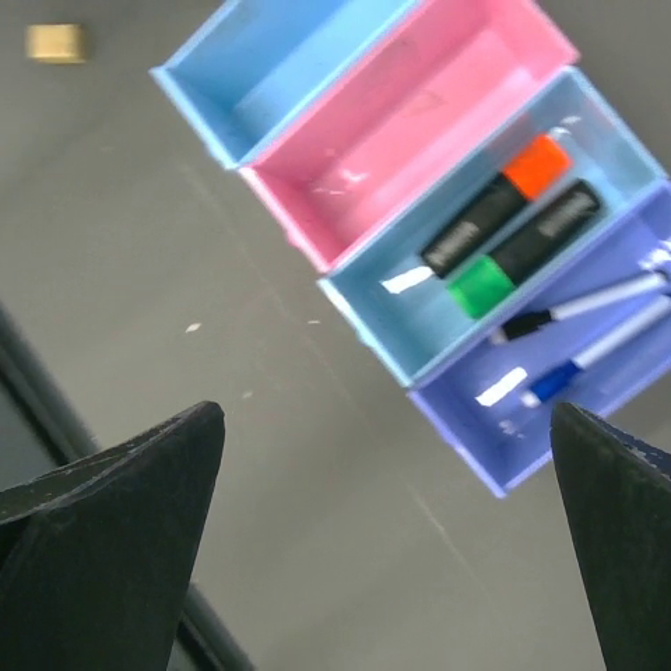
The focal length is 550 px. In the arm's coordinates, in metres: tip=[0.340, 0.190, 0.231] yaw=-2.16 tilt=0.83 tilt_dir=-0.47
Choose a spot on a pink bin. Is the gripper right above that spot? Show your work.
Pink bin: pixel (463, 63)
Where the gripper would land: (427, 356)
Offset right in the picture ≈ 0.019 m
Offset up in the picture ≈ 0.184 m
Picture right, in the arm's axes = (cos(yaw), sin(yaw)) = (cos(-2.16), sin(-2.16)) = (-0.556, -0.831)
Picture up, in the arm's axes = (-sin(yaw), cos(yaw)) = (0.831, -0.556)
Move = offset right × picture right + offset up × picture up = 0.019 × (-0.556, -0.831) + 0.184 × (0.831, -0.556) = (0.142, -0.118) m
New position = tip + move = (0.340, 0.190) + (0.142, -0.118) = (0.482, 0.072) m
Length of the move = √(0.142² + (-0.118)²) = 0.185 m
Lined up (within 0.02 m)? 0.185 ≥ 0.02, so no
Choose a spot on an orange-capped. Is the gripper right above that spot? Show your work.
Orange-capped: pixel (544, 161)
Where the gripper would land: (427, 356)
Offset right in the picture ≈ 0.068 m
Offset up in the picture ≈ 0.118 m
Picture right, in the arm's axes = (cos(yaw), sin(yaw)) = (cos(-2.16), sin(-2.16)) = (-0.556, -0.831)
Picture up, in the arm's axes = (-sin(yaw), cos(yaw)) = (0.831, -0.556)
Move = offset right × picture right + offset up × picture up = 0.068 × (-0.556, -0.831) + 0.118 × (0.831, -0.556) = (0.060, -0.122) m
New position = tip + move = (0.340, 0.190) + (0.060, -0.122) = (0.400, 0.068) m
Length of the move = √(0.060² + (-0.122)²) = 0.136 m
Lined up (within 0.02 m)? 0.136 ≥ 0.02, so no
